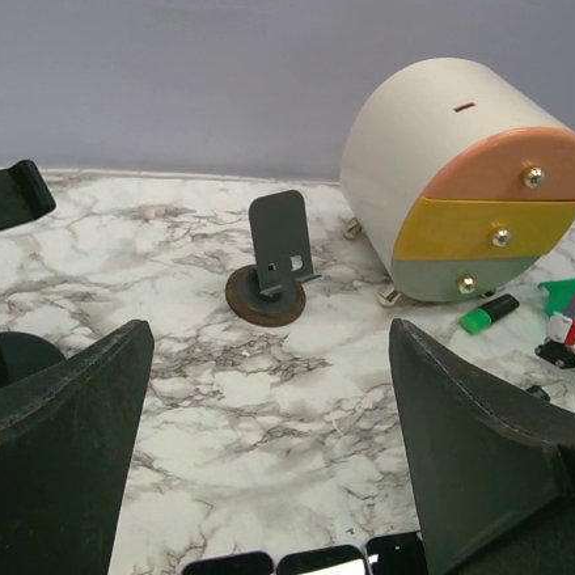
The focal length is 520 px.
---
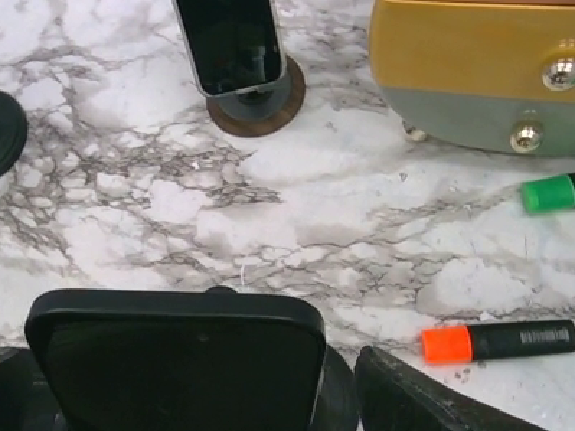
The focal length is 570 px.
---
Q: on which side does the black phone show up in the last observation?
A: Left.
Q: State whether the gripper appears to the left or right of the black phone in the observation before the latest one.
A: Left.
